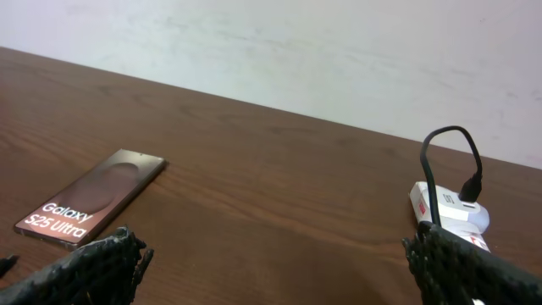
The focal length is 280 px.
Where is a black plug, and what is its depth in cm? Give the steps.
Pixel: (471, 190)
Opposite edges: (465, 200), (478, 175)
Span in the image = √((478 − 465)² + (200 − 175)²) = 28 px
Physical span ≈ 3.3 cm
Depth = focal length × physical span / span in the image = 280 × 3.3 / 28 = 33.0 cm
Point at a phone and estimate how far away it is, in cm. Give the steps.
Pixel: (74, 215)
Opposite edges: (42, 239), (158, 157)
Span in the image = √((158 − 42)² + (239 − 157)²) = 142 px
Physical span ≈ 15.6 cm
Depth = focal length × physical span / span in the image = 280 × 15.6 / 142 = 30.8 cm
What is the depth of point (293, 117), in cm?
58.0
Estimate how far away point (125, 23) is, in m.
0.613
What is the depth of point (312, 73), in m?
0.560
